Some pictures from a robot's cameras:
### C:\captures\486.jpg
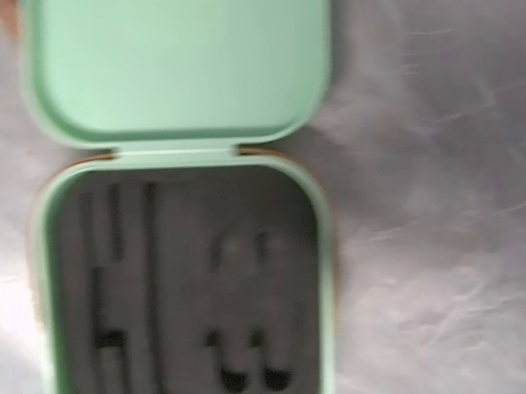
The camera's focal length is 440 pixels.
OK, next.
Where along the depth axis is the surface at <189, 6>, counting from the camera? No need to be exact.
6 in.

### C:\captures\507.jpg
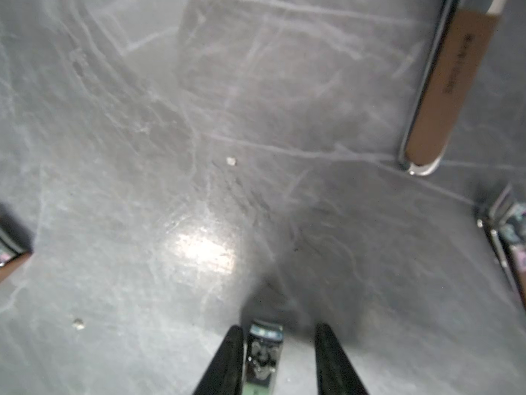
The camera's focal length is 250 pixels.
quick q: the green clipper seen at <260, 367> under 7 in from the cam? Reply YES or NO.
YES.

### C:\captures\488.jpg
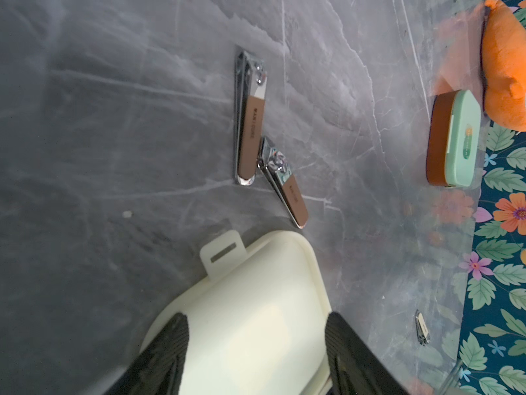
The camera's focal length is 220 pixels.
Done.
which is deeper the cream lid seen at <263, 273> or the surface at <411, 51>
The surface at <411, 51>.

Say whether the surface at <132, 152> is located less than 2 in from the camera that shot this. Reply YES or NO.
NO.

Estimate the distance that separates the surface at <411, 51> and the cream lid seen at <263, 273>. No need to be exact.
10 in.

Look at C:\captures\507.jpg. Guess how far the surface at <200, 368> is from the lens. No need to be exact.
4 in.

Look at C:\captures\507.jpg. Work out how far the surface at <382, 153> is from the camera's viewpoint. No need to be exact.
3 in.

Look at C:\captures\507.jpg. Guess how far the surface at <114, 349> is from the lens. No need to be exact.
4 in.

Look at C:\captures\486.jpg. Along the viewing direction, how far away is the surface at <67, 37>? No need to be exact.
6 in.

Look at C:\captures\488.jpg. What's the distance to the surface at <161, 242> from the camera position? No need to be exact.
4 in.

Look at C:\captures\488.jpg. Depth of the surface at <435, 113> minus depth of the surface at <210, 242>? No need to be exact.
7 in.

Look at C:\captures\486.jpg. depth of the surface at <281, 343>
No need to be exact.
7 in.

